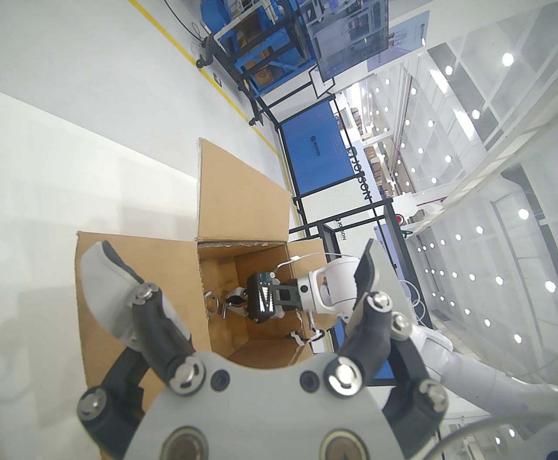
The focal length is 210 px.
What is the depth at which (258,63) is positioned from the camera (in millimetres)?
2404

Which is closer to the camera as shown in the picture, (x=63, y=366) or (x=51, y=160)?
(x=63, y=366)

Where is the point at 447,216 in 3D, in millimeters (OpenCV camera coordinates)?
(4021, -376, 4467)

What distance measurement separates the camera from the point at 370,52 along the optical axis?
7.400 ft

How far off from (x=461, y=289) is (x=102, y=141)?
21.031 feet

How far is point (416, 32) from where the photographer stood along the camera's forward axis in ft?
8.295

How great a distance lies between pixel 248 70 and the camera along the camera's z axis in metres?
2.462

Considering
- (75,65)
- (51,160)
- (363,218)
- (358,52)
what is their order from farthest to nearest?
(363,218) > (358,52) > (75,65) > (51,160)

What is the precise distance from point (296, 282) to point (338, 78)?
361.4cm

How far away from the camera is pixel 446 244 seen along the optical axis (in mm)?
4652

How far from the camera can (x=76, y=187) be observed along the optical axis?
0.912 ft

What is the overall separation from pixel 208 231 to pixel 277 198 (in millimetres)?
223

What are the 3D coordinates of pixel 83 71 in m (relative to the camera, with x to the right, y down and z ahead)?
(-0.883, -0.783, 0.912)

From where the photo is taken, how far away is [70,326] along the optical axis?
23.3 centimetres

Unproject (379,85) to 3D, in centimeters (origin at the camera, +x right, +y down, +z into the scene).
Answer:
(232.1, -303.6, 410.5)

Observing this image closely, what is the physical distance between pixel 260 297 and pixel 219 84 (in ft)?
8.475

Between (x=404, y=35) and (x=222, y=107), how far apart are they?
271.6 centimetres

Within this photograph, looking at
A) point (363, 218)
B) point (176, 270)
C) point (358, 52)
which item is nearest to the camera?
point (176, 270)

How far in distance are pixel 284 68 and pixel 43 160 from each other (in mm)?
3312

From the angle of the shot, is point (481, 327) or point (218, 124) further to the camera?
point (481, 327)

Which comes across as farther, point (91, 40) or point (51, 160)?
point (91, 40)

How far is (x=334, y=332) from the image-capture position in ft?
9.765

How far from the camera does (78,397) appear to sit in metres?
0.216
